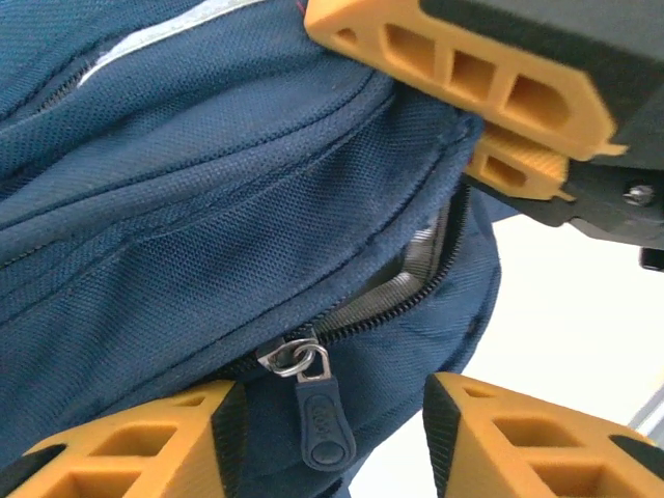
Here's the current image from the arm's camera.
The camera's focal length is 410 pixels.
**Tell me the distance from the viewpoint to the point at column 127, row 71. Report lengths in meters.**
About 0.075 m.

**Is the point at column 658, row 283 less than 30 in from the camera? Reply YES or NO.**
YES.

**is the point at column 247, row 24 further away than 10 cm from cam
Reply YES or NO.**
NO.

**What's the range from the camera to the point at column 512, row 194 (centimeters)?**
About 9.2 cm.

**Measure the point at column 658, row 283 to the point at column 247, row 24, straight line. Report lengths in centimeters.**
About 41.2 cm.

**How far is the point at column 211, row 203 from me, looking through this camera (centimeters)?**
About 7.3 cm.

